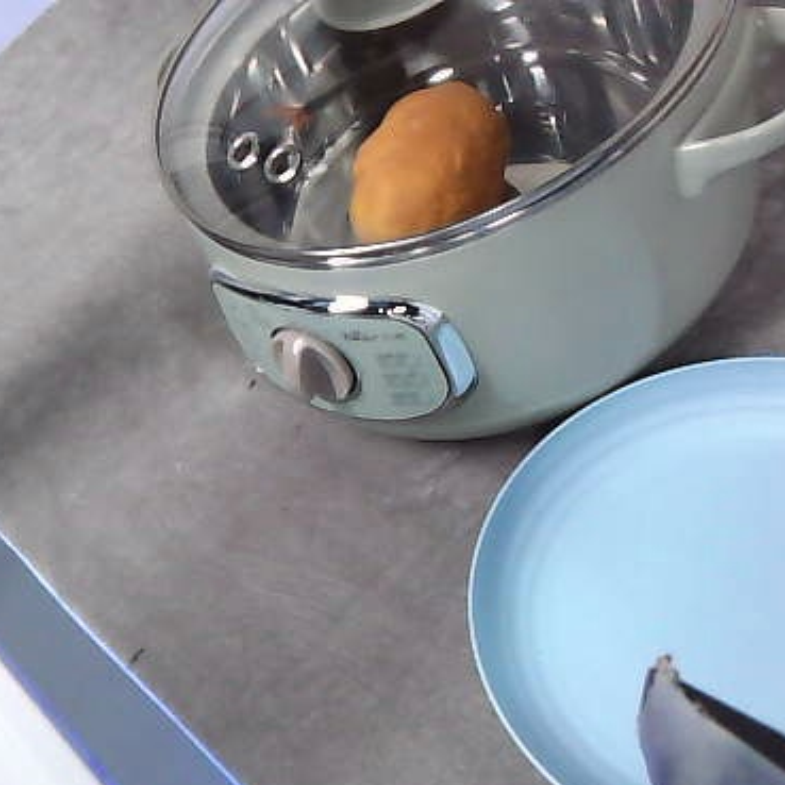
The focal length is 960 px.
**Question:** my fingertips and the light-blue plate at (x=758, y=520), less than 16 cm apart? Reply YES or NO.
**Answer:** NO.

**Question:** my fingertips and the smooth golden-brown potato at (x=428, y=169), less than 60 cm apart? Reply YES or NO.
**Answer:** YES.

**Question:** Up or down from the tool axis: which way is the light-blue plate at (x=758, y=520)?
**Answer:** Down.

